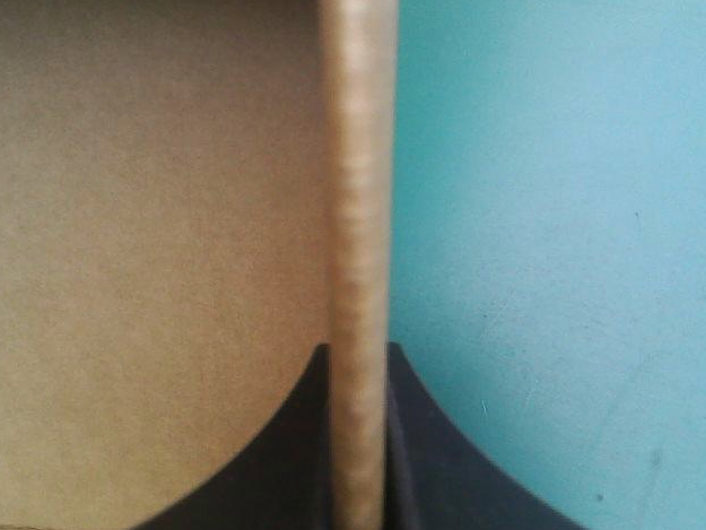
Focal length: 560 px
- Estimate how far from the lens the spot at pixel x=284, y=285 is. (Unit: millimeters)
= 157
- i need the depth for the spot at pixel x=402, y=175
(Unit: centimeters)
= 41.0
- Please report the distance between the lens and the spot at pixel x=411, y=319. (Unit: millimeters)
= 379
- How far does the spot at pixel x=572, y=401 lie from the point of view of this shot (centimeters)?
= 33.8
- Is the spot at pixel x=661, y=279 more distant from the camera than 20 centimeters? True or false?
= True
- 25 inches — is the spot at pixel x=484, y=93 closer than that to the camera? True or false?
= True
